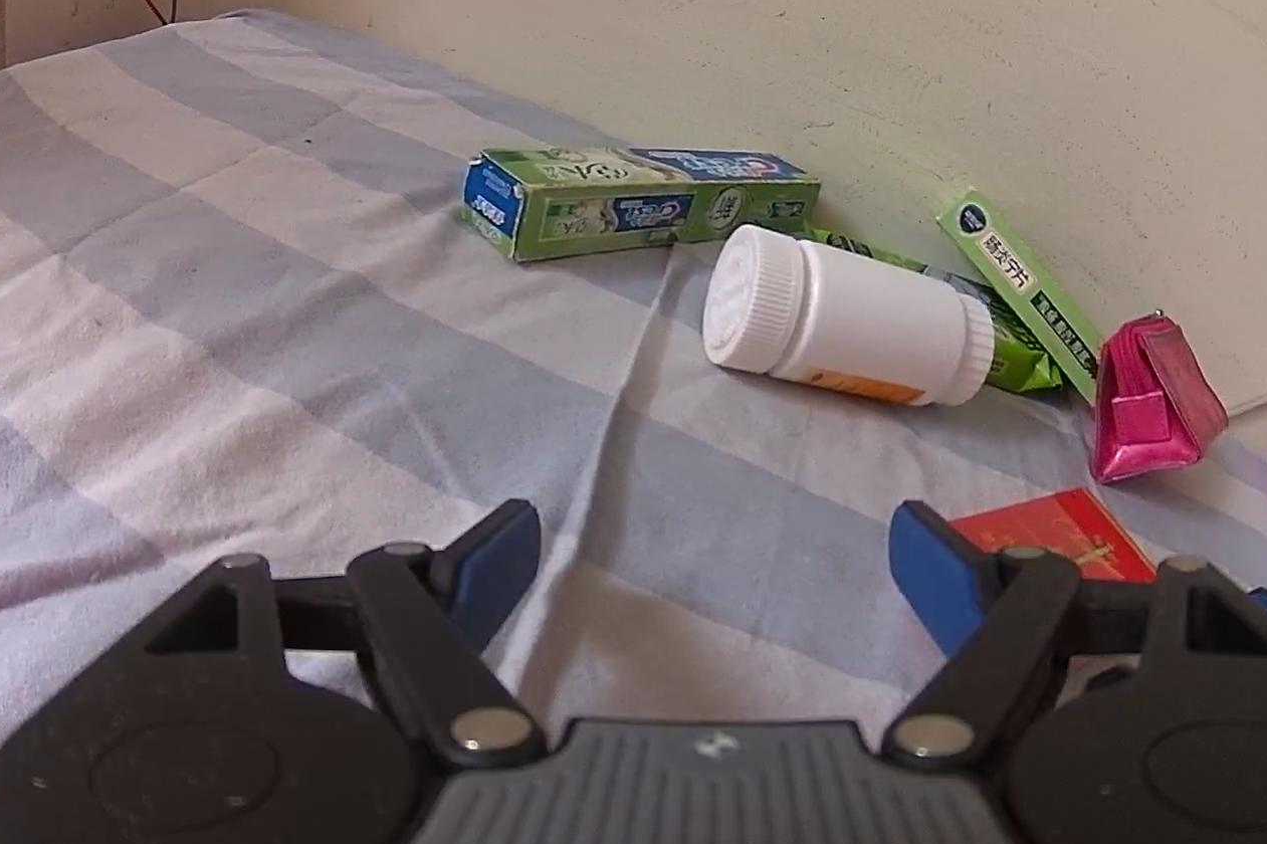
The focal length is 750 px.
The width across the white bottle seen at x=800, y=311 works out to 49 millimeters.
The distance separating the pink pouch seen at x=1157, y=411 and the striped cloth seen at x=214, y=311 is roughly 361 millimeters.
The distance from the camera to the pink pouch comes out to 285 millimeters.
